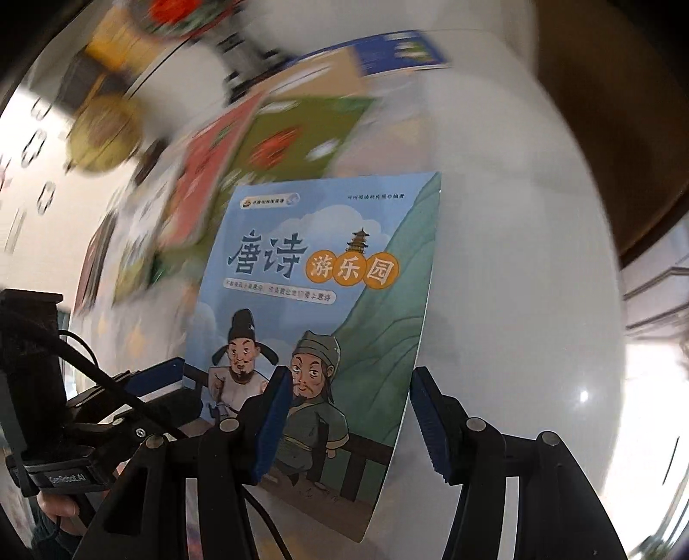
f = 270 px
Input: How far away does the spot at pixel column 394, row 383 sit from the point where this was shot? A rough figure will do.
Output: Roughly 12 cm.
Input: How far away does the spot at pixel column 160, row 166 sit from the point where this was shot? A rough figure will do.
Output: Roughly 38 cm.
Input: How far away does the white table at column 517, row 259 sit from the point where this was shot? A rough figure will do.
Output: Roughly 13 cm.
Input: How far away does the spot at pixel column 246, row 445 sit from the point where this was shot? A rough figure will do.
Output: Roughly 7 cm.
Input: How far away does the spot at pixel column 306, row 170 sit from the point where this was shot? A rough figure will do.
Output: Roughly 18 cm.
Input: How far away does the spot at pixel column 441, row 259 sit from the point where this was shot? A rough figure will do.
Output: Roughly 15 cm.
